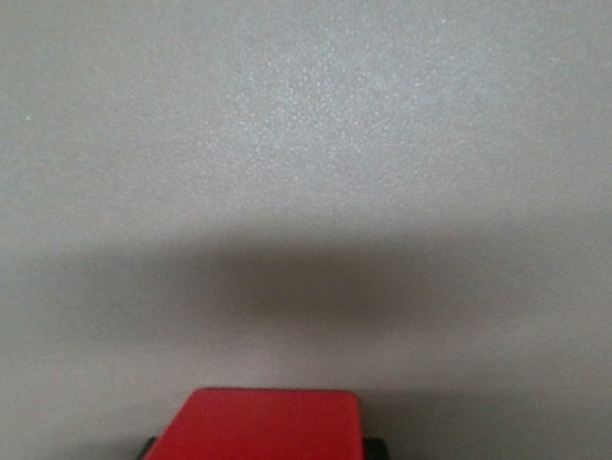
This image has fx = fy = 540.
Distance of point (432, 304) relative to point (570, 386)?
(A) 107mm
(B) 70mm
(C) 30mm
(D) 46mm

D

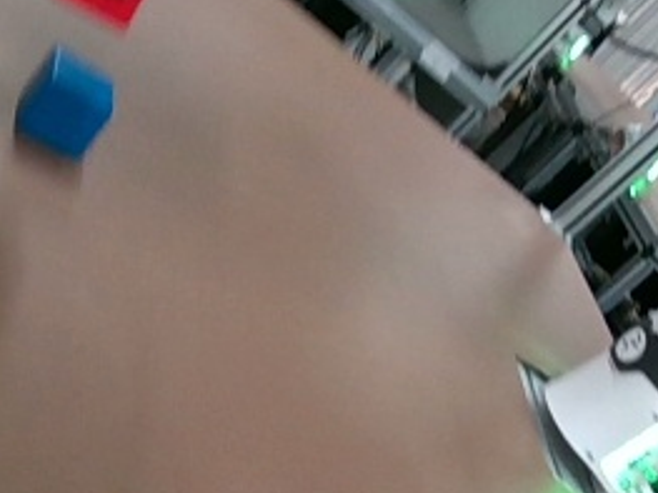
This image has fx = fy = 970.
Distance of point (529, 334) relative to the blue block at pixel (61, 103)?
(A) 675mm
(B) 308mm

A

